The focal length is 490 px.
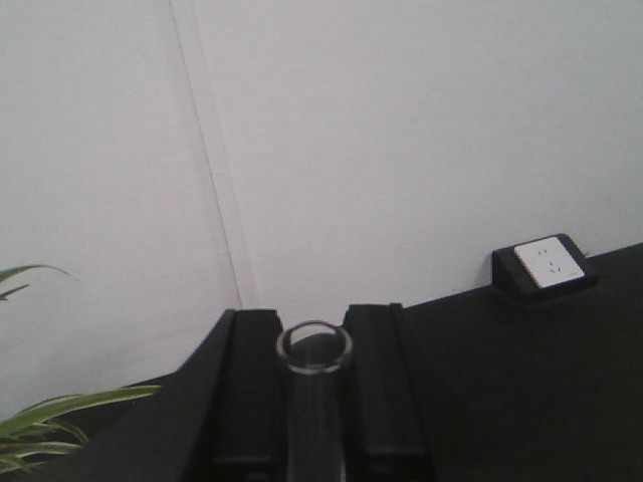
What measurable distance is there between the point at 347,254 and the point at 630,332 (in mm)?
430

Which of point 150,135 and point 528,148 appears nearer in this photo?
point 150,135

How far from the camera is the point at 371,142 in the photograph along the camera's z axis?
74.9 cm

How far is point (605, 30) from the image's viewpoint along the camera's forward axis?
80.5 cm

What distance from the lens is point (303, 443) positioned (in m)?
0.09

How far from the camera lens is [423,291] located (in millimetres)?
870

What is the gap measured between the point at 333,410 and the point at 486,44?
770 mm

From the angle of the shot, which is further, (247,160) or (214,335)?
(247,160)

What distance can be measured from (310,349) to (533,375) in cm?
66.9

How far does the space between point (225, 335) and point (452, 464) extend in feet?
0.18

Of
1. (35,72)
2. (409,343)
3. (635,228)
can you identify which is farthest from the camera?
(635,228)

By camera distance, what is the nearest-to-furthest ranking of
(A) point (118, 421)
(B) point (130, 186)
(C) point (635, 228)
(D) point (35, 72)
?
1. (A) point (118, 421)
2. (D) point (35, 72)
3. (B) point (130, 186)
4. (C) point (635, 228)

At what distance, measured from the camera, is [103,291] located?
0.70 metres

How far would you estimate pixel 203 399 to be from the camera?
84 millimetres

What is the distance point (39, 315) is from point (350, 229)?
46.3 centimetres

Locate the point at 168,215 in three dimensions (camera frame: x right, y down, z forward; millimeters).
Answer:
(-200, -6, 694)

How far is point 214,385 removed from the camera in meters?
0.09

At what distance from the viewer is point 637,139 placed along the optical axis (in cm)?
89.4

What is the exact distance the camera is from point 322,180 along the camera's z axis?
29.37 inches

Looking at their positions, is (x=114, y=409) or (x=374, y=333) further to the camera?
(x=114, y=409)

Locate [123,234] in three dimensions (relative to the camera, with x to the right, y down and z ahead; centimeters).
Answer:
(-25.9, 2.0, 68.3)

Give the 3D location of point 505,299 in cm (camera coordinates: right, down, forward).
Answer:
(33.5, 13.8, 85.6)

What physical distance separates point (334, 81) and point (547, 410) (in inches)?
20.13
